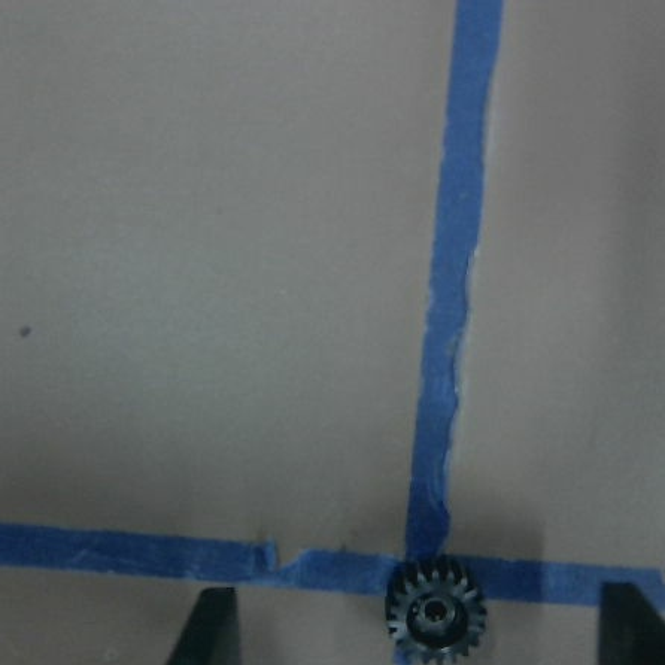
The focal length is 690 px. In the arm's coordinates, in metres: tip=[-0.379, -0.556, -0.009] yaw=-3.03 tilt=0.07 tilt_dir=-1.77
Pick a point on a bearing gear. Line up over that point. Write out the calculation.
Bearing gear: pixel (436, 612)
Spot straight below the gripper: (415, 608)
Error right in the image ≈ 0.003 m
Error up in the image ≈ 0.003 m
Image right, in the arm's axes = (cos(yaw), sin(yaw)) = (cos(-3.03), sin(-3.03)) = (-0.994, -0.111)
Image up, in the arm's axes = (-sin(yaw), cos(yaw)) = (0.111, -0.994)
Move = error right × image right + error up × image up = 0.003 × (-0.994, -0.111) + 0.003 × (0.111, -0.994) = (-0.003, -0.003) m
Goal = tip + move = (-0.379, -0.556) + (-0.003, -0.003) = (-0.382, -0.559) m
Distance to move = √((-0.003)² + (-0.003)²) = 0.004 m
Lined up before the move (within 0.02 m)? 0.004 < 0.02, so yes
